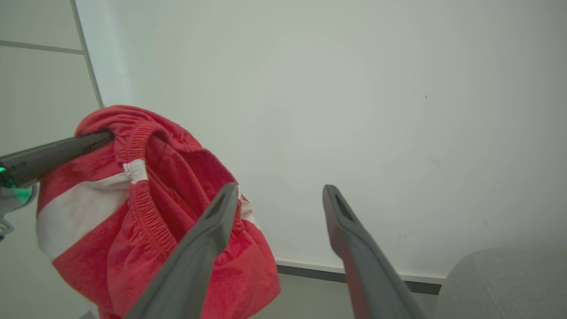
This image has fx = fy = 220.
Determine whether pixel (x=370, y=164) is located at a distance greater than 50 cm from the camera. Reply YES or NO. YES.
Which of these two is further from the camera: pixel (x=300, y=63), pixel (x=95, y=175)? Pixel (x=300, y=63), I'd say.
distance from camera to pixel (x=186, y=142)? It's about 24.9 cm away.
